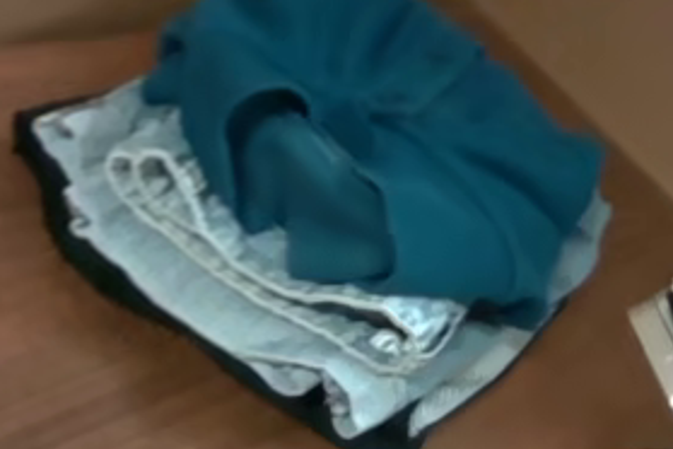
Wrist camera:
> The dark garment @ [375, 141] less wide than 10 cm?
No.
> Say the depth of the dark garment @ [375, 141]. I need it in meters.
The dark garment @ [375, 141] sits about 0.363 m away.
